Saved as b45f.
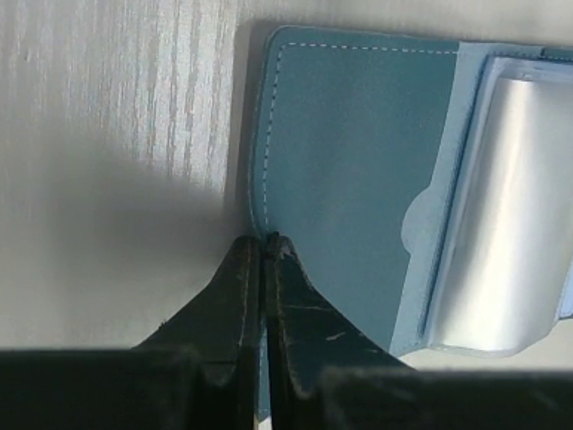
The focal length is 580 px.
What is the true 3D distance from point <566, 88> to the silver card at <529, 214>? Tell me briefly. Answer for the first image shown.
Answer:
approx 4.0 cm
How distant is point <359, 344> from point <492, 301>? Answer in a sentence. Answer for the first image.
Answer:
It's about 12.5 cm.
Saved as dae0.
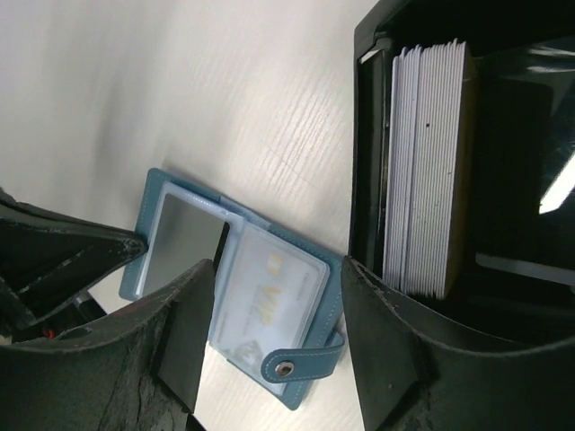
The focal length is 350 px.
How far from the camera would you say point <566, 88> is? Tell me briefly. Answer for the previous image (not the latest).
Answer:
About 17.7 cm.
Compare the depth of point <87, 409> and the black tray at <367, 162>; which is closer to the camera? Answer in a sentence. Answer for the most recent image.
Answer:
I'd say point <87, 409>.
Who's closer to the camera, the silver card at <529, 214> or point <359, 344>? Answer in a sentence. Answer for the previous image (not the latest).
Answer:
Point <359, 344> is the nearer one.
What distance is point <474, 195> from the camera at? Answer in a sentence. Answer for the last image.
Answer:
It's about 15.4 cm away.
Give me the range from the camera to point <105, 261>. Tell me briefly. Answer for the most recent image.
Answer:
Roughly 23.9 cm.
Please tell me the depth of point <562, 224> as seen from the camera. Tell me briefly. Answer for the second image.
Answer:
14.0 cm from the camera.
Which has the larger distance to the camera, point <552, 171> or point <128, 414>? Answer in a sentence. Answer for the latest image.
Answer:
Point <552, 171> is more distant.
